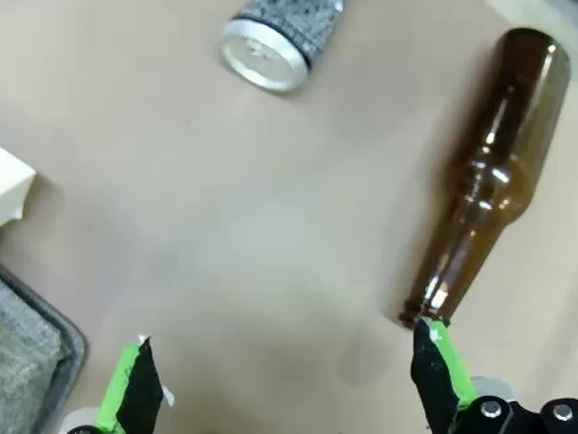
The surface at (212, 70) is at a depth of ten inches.
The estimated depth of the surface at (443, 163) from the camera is eleven inches.
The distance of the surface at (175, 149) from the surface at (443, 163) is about six inches.
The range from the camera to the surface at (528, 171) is nine inches.
